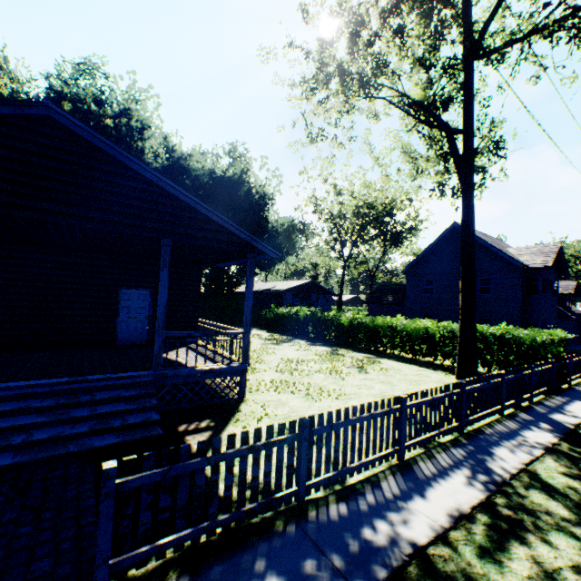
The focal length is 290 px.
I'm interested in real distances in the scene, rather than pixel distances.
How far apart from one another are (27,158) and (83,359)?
216 inches

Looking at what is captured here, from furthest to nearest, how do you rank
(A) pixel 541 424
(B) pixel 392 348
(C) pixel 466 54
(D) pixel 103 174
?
(B) pixel 392 348 → (C) pixel 466 54 → (A) pixel 541 424 → (D) pixel 103 174

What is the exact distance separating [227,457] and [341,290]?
1945 inches

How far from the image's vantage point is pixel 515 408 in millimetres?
9430

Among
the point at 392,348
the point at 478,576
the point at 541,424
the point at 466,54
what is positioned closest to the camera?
the point at 478,576

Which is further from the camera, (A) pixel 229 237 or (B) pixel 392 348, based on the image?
(B) pixel 392 348

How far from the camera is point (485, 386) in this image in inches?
315

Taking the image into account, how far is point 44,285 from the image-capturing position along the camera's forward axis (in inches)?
393

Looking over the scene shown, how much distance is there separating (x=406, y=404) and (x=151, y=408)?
5559mm

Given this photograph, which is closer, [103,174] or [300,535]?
[300,535]

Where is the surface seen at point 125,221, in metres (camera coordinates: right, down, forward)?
(-3.99, -1.66, 7.04)

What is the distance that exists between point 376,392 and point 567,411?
574cm

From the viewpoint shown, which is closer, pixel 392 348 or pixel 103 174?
pixel 103 174

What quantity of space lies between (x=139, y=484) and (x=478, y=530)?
4.40 m

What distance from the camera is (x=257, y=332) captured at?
26781 mm

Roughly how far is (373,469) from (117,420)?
5231 mm

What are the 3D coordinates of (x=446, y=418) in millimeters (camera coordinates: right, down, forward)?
(3708, 3037, 6918)

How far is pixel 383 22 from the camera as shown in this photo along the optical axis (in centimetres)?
1324

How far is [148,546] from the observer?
125 inches

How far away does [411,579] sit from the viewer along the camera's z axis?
316cm

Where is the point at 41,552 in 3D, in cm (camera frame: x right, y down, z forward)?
(-288, 303, 336)

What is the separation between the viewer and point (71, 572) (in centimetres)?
314

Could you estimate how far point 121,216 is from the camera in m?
6.98
